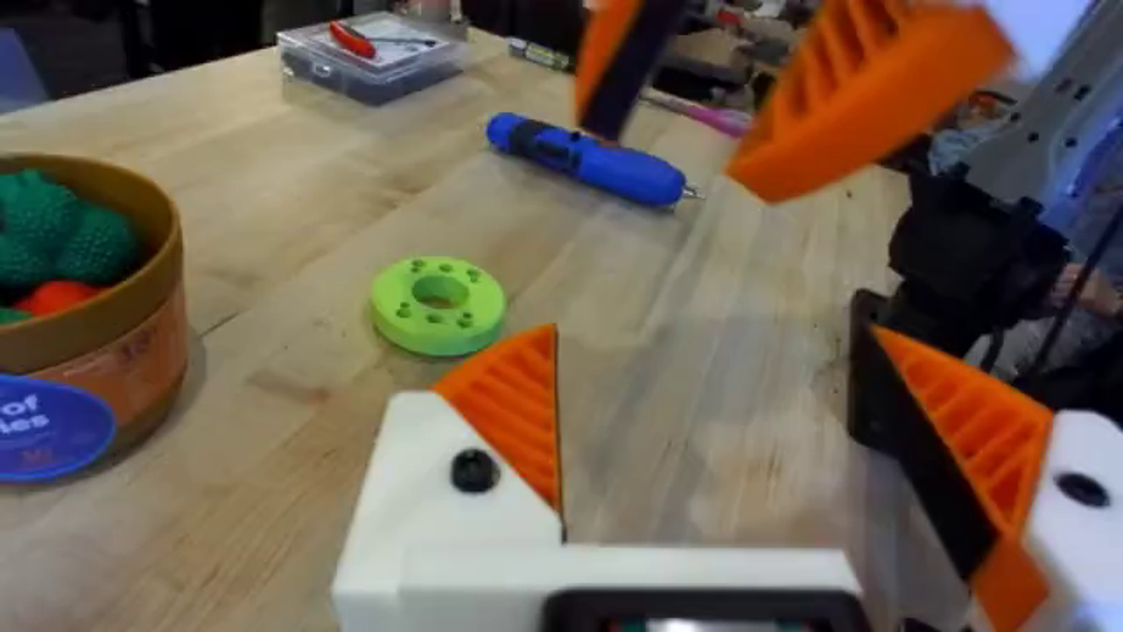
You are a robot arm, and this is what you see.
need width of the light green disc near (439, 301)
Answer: 84 millimetres
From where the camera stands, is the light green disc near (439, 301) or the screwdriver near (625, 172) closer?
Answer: the light green disc
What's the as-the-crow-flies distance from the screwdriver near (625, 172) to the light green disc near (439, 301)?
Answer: 262 millimetres
